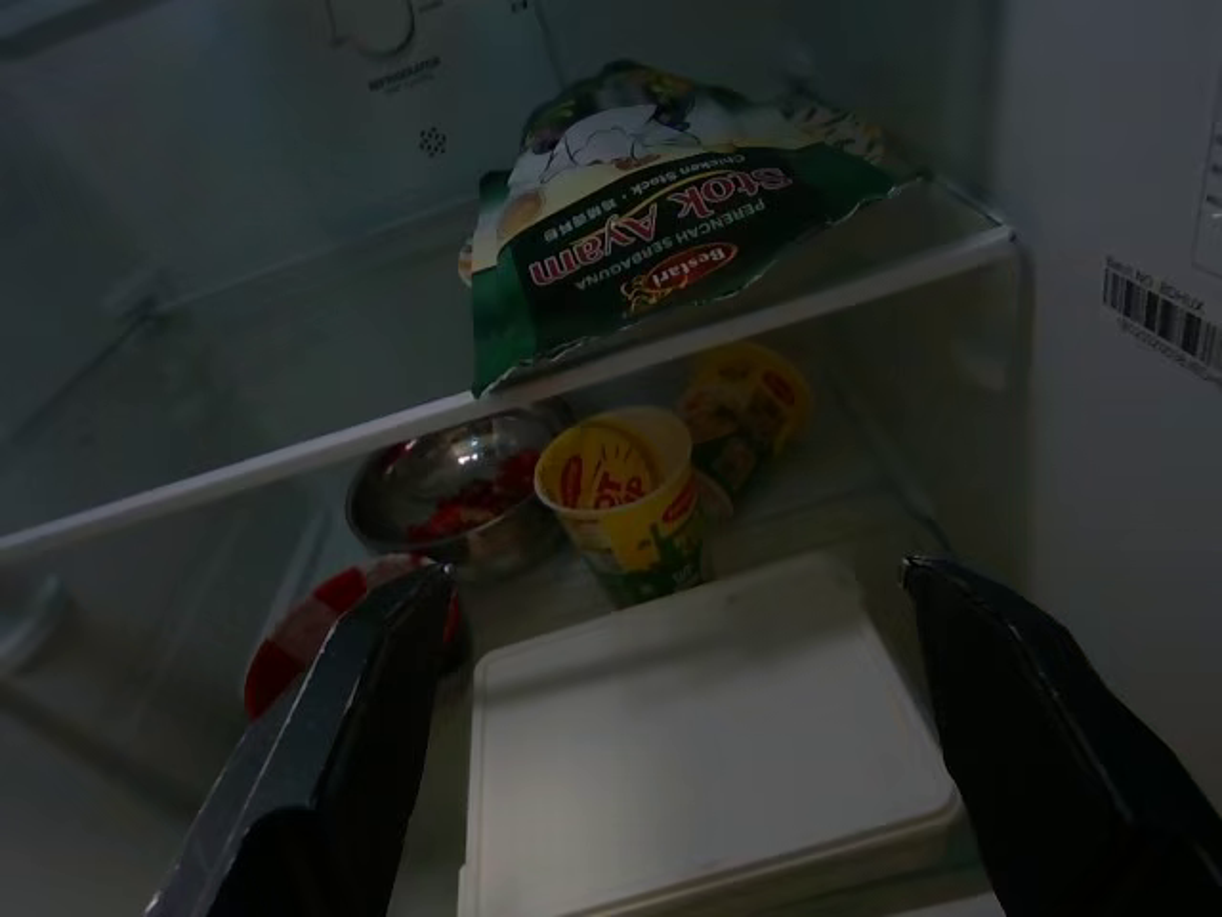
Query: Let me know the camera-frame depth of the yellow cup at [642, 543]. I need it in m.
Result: Roughly 0.405 m from the viewpoint.
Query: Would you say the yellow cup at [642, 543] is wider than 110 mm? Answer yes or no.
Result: no
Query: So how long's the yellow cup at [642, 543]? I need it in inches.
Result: around 4.2 in
